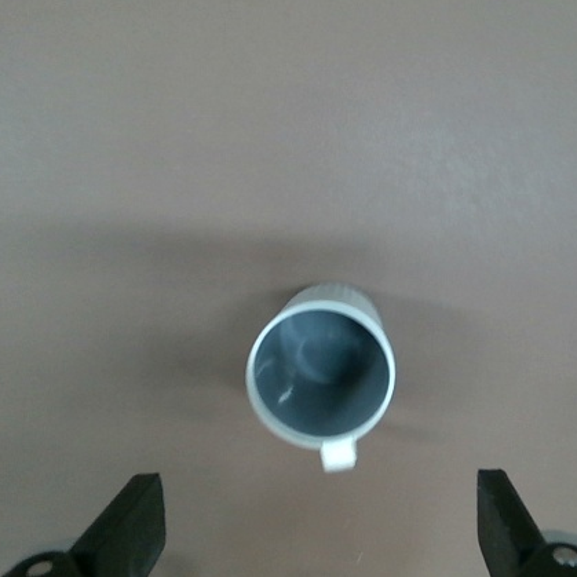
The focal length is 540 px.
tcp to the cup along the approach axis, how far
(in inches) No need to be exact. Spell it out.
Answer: Nine inches.
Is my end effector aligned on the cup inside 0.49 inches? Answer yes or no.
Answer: No.
